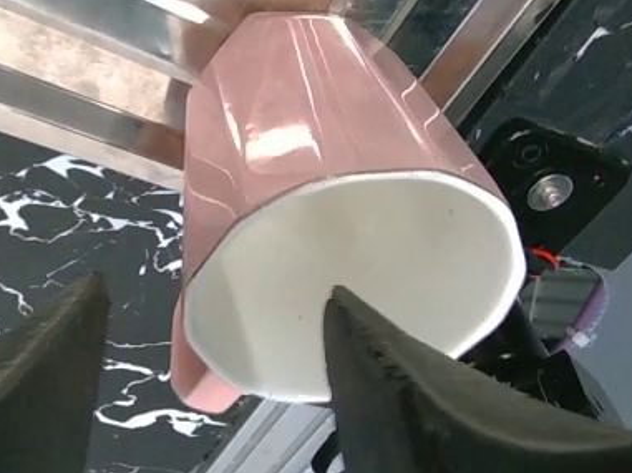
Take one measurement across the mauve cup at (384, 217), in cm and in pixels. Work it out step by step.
True span ≈ 7.6 cm
Endpoints: (185, 209), (515, 223)
Span in the image = √((515 - 185)² + (223 - 209)²) = 330 px
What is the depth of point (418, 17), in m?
0.232
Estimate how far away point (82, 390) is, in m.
0.123
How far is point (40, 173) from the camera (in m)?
0.264
